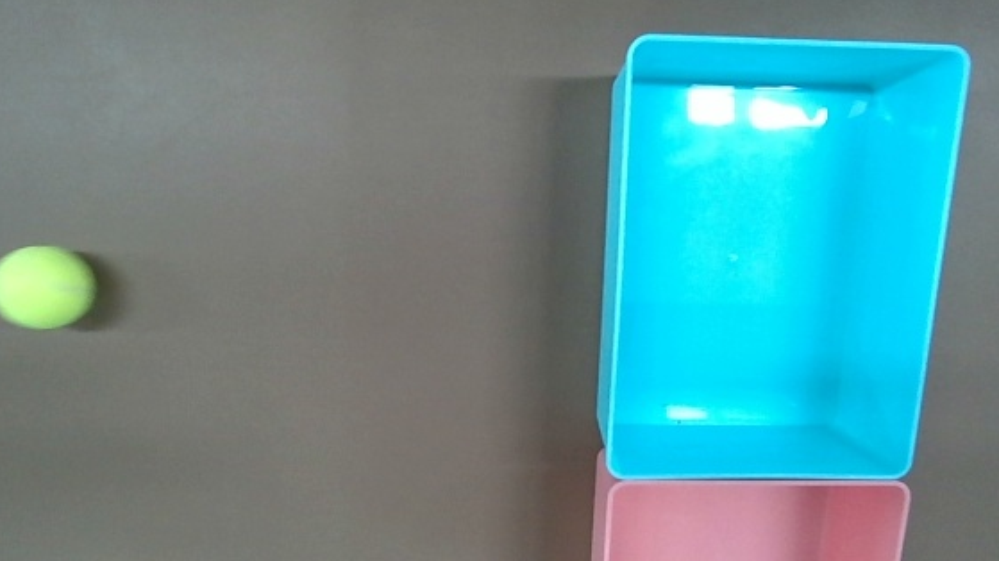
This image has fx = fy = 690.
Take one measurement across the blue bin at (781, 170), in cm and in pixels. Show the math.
True size ≈ 32.2 cm
Edges: (771, 476), (792, 40)
Apparent size = sqrt((792 - 771)^2 + (476 - 40)^2) = 437 px
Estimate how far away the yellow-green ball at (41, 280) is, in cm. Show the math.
True size ≈ 6.6 cm
Edges: (41, 247), (41, 329)
Apparent size = 329 - 247 = 82 px
Distance = focal length * true size / apparent size = 690 * 6.6 / 82 = 55.5 cm
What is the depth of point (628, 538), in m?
0.644
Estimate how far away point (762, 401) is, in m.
0.626
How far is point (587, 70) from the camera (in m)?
0.566
